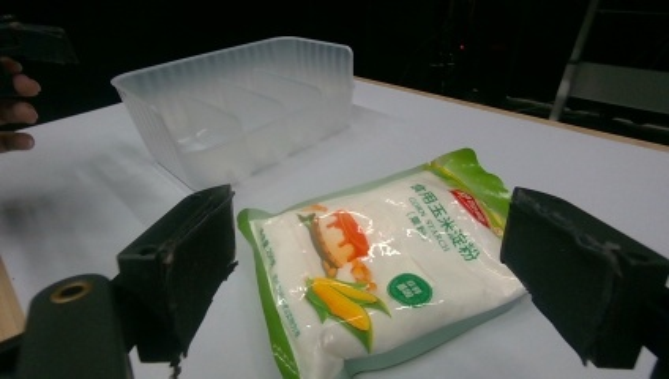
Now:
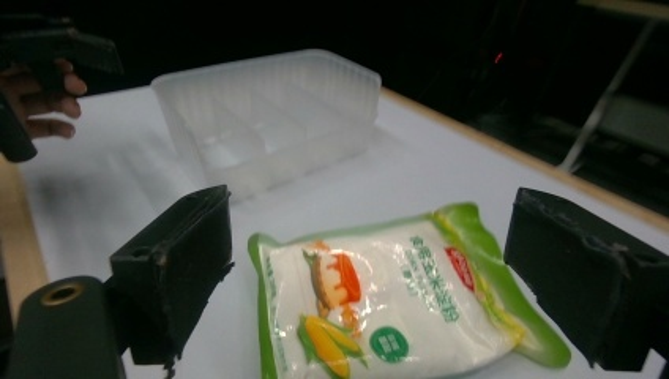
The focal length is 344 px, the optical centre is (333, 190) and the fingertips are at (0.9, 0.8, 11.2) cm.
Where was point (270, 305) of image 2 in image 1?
[270, 275]
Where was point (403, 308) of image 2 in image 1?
[417, 254]
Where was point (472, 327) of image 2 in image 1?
[496, 260]
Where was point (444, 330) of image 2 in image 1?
[466, 268]
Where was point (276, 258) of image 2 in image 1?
[270, 227]
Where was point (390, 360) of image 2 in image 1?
[414, 305]
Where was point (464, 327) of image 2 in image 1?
[487, 262]
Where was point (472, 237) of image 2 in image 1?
[475, 180]
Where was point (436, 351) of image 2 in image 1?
[462, 289]
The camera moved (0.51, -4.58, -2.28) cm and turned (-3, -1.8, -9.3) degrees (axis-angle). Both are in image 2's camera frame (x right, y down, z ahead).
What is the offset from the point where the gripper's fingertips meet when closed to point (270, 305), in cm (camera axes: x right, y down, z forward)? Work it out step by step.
Same point in image 1: (270, 275)
Lens distortion: small
With the camera's turn undone = (270, 275) rotated by (3, 1.8, 9.3) degrees = (270, 246)
Parallax in y = 246 − 305 = -59 px
Pixels from centre = 246 − 190 = 56 px
Depth = (focal length × move down − pixels from centre × move ahead) ÷ parallax = (344 × (-4.58) − 56 × (-2.28)) ÷ (-59) = (-1575.52 − (-127.68)) ÷ (-59) = -1447.84 ÷ (-59) = 24.5 cm
Right of the camera = (x − centre x) × depth ÷ focal length = (270 − 333) × 24.5 ÷ 344 = -4.5 cm
Down from the camera = (y − centre y) × depth ÷ focal length = (305 − 190) × 24.5 ÷ 344 = 8.2 cm
From the fingertips = (right, down, depth) − fingertips = (-4.5, 8.2, 24.5) − (0.9, 0.8, 11.2) = (-5.4, 7.4, 13.3) cm
Would the fingertips close on that exact spot? no
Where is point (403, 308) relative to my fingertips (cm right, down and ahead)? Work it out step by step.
Same point in image 1: (417, 254)
Lens distortion: small
With the camera's turn undone = (417, 254) rotated by (3, 1.8, 9.3) degrees = (418, 250)
Parallax in y = 250 − 308 = -58 px
Pixels from centre = 250 − 190 = 60 px
Depth = (focal length × move down − pixels from centre × move ahead) ÷ parallax = (344 × (-4.58) − 60 × (-2.28)) ÷ (-58) = (-1575.52 − (-136.8)) ÷ (-58) = -1438.72 ÷ (-58) = 24.8 cm
Right of the camera = (x − centre x) × depth ÷ focal length = (403 − 333) × 24.8 ÷ 344 = 5.0 cm
Down from the camera = (y − centre y) × depth ÷ focal length = (308 − 190) × 24.8 ÷ 344 = 8.5 cm
From the fingertips = (right, down, depth) − fingertips = (5.0, 8.5, 24.8) − (0.9, 0.8, 11.2) = (4.1, 7.7, 13.6) cm
Would the fingertips close on that exact spot? no
